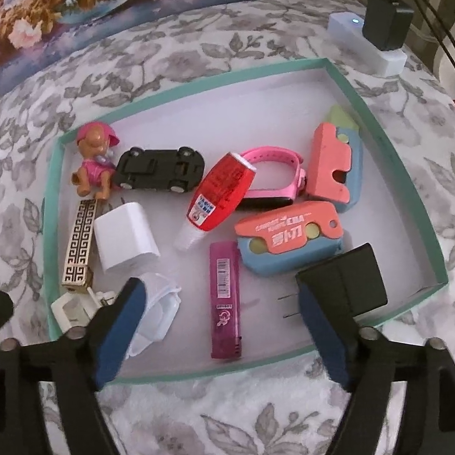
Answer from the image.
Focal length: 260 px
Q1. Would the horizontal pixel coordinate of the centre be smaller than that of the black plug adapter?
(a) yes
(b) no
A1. a

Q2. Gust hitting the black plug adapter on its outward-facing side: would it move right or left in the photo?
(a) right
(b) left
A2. b

